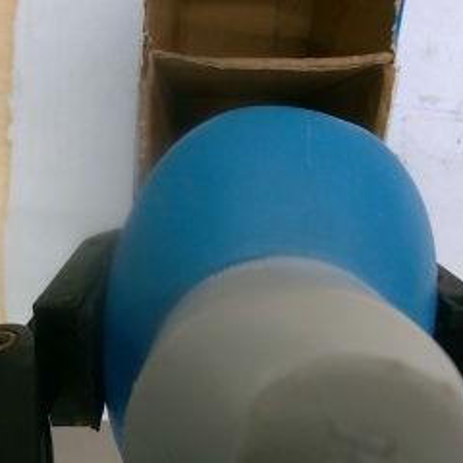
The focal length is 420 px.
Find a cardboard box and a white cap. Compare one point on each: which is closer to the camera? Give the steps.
Cardboard box: pixel (211, 33), depth ≈ 31.4 cm
White cap: pixel (296, 375), depth ≈ 5.0 cm
Comparison: 5.0 < 31.4
Answer: white cap
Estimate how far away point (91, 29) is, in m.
0.32
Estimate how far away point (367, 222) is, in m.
0.08
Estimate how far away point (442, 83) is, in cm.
32.1
